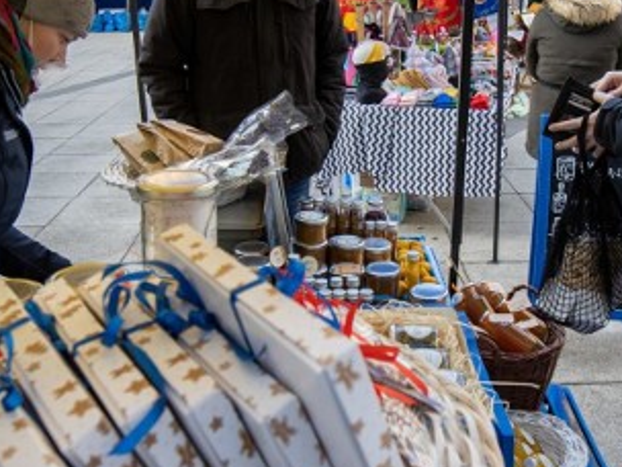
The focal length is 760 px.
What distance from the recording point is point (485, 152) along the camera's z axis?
501 cm

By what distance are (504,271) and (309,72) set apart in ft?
7.61

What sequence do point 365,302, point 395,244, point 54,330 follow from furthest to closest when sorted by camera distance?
point 395,244
point 365,302
point 54,330

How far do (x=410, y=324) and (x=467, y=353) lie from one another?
0.18 metres

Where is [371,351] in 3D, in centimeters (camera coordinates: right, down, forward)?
(9, 16, 107)

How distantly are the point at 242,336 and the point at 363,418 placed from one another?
0.16m

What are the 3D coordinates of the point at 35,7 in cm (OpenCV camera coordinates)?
(-62, -51, 168)

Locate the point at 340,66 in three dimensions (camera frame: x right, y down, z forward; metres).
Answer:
(0.13, -0.73, 3.24)

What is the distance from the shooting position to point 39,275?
6.30 ft

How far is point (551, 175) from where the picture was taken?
364cm

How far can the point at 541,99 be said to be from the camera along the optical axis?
524 centimetres

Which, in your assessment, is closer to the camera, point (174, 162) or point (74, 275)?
point (74, 275)

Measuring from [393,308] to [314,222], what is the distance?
365mm

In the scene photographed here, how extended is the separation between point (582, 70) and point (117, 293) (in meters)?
4.73

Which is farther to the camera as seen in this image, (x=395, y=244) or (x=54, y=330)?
(x=395, y=244)

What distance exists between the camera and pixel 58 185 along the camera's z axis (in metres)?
6.75

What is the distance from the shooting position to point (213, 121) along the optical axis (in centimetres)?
309

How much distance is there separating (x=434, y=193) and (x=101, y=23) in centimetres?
1941

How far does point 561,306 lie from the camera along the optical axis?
2.47 m

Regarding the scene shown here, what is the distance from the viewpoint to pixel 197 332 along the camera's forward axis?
0.84 metres

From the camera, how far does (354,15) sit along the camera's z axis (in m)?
7.83

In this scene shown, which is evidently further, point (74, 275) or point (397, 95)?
point (397, 95)

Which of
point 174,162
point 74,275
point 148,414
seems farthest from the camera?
point 174,162
